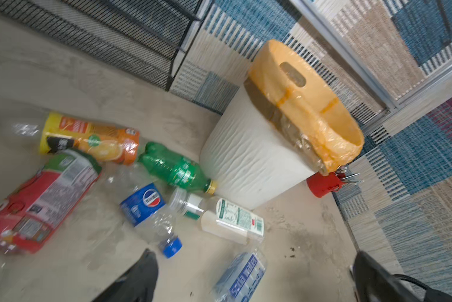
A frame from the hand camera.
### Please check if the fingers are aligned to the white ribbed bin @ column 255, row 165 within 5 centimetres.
No.

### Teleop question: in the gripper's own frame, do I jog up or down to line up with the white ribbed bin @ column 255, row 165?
Down.

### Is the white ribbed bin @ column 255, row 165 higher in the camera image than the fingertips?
Yes.

